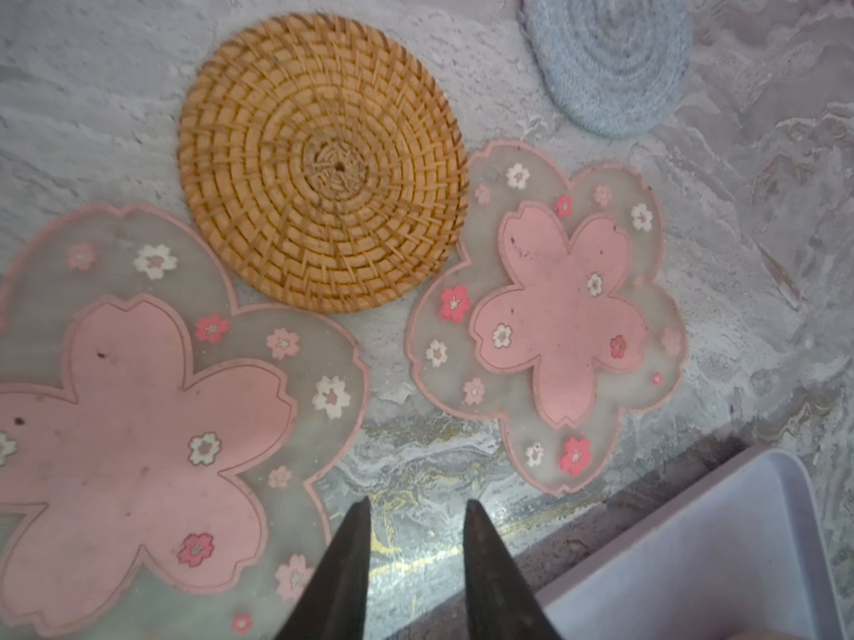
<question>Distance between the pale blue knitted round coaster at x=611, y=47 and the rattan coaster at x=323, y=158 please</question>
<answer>157 millimetres</answer>
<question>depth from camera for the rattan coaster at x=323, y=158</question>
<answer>138 millimetres</answer>
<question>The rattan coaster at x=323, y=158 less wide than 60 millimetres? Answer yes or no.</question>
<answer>no</answer>
